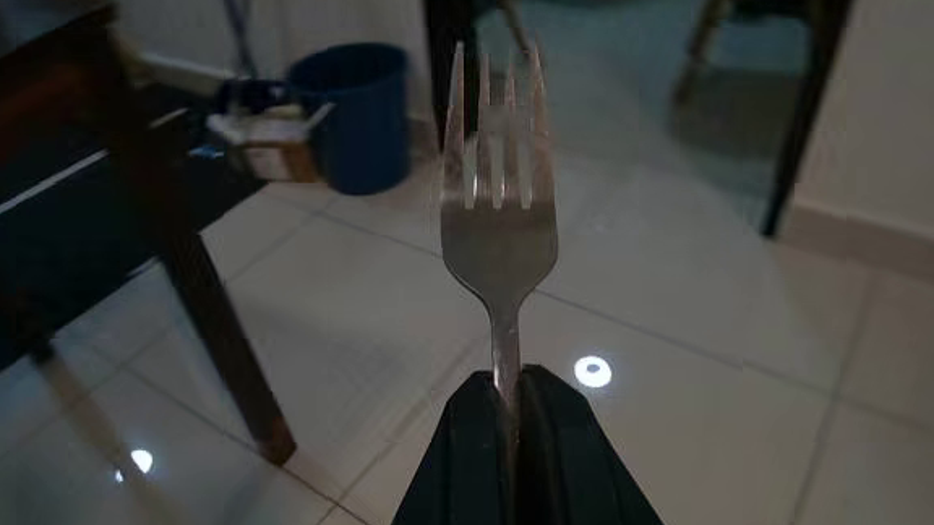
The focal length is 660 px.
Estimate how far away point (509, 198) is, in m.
0.133
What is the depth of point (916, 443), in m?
0.891
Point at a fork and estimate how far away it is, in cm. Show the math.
Pixel: (498, 243)
Edge pixels: (445, 258), (555, 258)
Apparent size = 555 - 445 = 110 px
True size ≈ 2.1 cm
Depth = focal length × true size / apparent size = 660 × 2.1 / 110 = 12.6 cm
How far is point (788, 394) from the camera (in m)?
0.968
